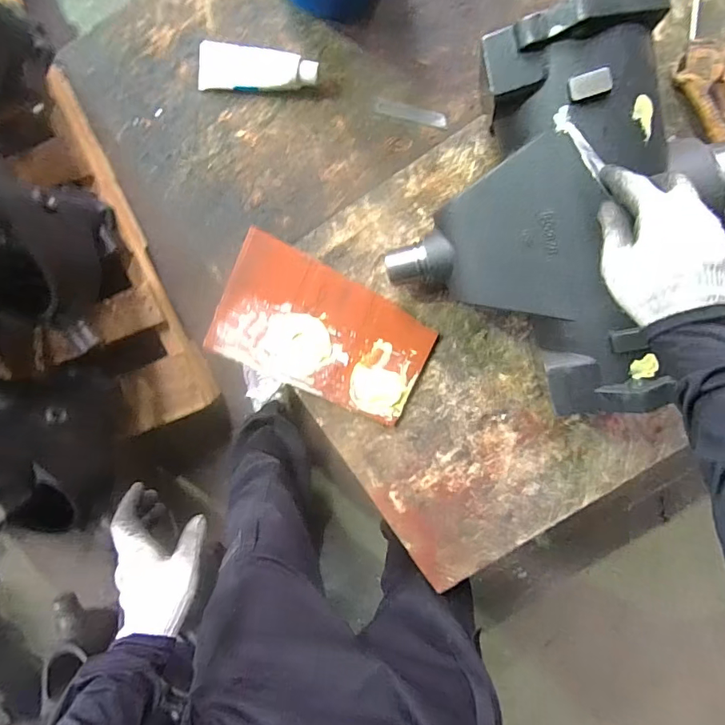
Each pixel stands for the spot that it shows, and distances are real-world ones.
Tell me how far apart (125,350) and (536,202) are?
92.7 centimetres

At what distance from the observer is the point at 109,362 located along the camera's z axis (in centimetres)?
103.7

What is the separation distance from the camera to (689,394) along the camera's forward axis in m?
0.32

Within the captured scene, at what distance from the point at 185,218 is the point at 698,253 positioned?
577 millimetres

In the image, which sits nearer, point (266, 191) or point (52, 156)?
point (266, 191)

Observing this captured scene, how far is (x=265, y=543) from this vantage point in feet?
2.23

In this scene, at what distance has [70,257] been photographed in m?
0.78

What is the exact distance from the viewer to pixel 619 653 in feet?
4.25

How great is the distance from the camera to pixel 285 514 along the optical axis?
0.72 metres

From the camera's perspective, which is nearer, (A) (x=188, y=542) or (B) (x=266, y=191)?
(A) (x=188, y=542)

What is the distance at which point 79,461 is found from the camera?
3.353 feet

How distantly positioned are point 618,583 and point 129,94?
5.001ft

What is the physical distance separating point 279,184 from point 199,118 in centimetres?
13.0

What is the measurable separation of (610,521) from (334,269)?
109.4cm

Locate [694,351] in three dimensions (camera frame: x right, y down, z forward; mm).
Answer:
(232, -9, 321)

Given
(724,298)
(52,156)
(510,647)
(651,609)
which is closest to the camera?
(724,298)

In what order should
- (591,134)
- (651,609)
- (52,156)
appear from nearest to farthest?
(591,134) < (52,156) < (651,609)

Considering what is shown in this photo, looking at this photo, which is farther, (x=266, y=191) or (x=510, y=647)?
(x=510, y=647)

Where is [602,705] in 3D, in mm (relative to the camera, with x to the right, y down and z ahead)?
(662, 938, 1323)

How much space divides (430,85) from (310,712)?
744 mm

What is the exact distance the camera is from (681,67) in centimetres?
58.3

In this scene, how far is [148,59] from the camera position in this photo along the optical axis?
556 millimetres

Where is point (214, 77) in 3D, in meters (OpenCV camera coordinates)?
(-0.188, -0.364, 0.563)
